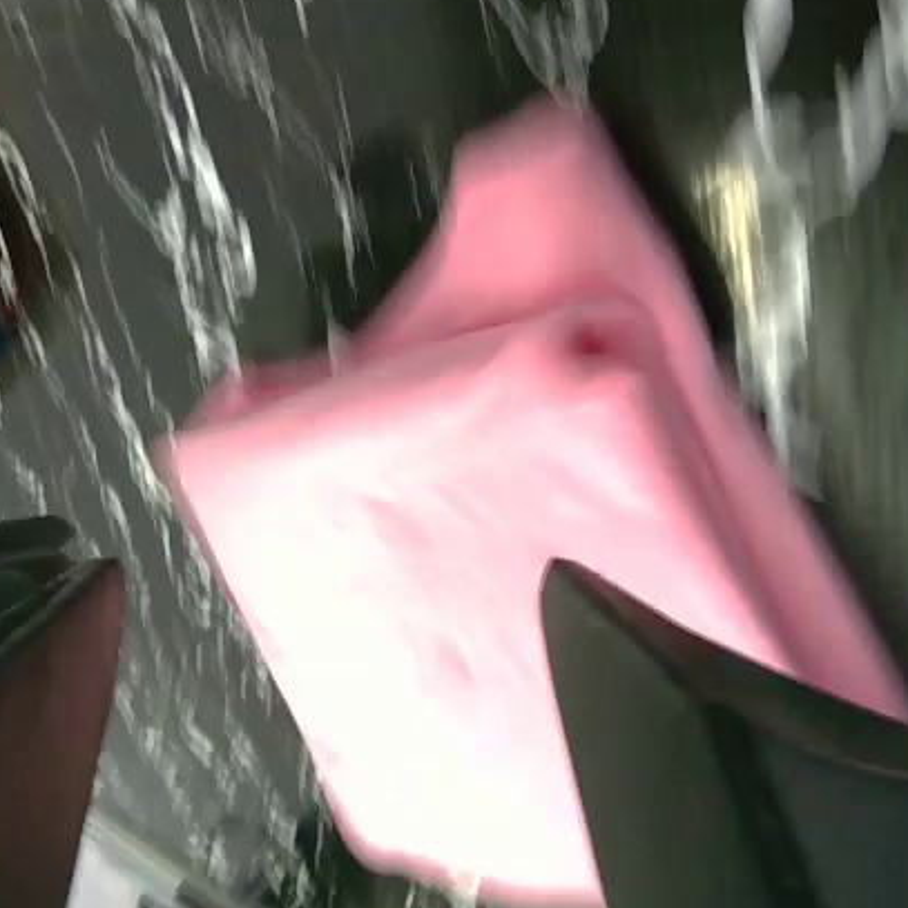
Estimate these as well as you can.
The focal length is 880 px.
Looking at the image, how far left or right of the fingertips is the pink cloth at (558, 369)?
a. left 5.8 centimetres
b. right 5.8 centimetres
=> b. right 5.8 centimetres
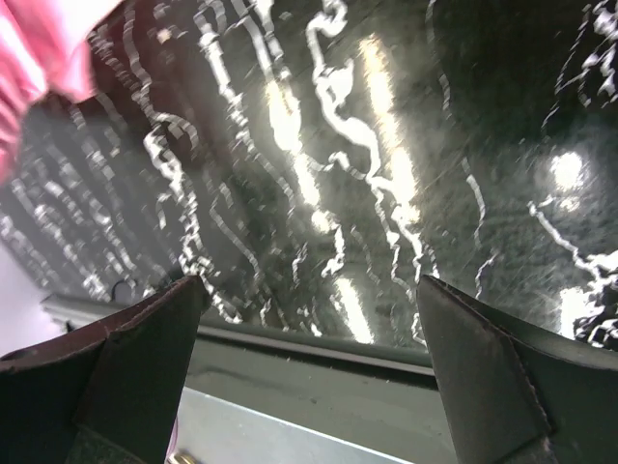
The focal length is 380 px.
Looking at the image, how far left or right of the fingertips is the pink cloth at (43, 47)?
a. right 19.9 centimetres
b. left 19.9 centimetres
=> b. left 19.9 centimetres
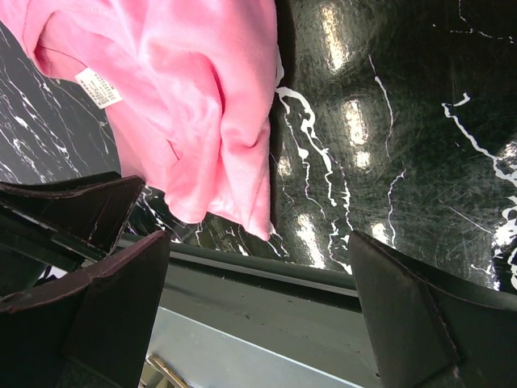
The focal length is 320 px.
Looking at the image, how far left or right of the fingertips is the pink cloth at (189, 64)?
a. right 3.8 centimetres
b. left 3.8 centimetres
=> b. left 3.8 centimetres
